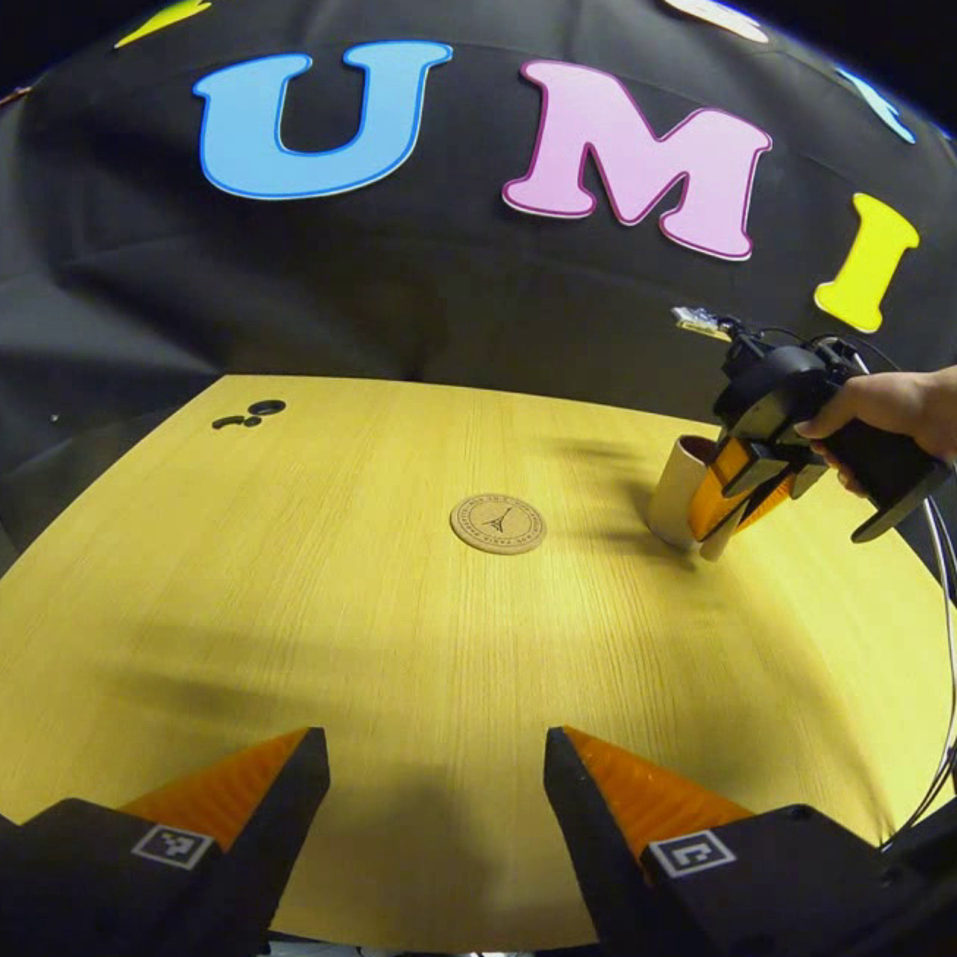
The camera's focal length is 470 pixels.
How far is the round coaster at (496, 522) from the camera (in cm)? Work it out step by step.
Physical span ~ 9.0 cm
Edges: (450, 523), (544, 523)
Span in pixels = 544 - 450 = 94 px
Depth = focal length * physical span / span in pixels = 470 * 9.0 / 94 = 45.0 cm
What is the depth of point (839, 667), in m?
0.30
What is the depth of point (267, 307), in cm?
58.3
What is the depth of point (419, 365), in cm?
67.9
